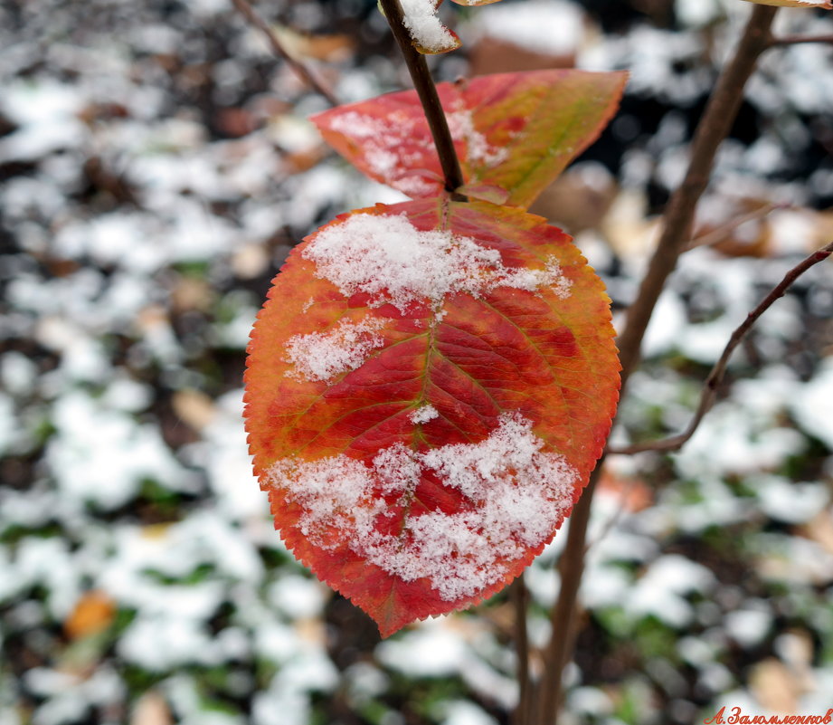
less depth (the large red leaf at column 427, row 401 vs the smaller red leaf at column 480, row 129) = large red leaf
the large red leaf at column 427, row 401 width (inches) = 2.2
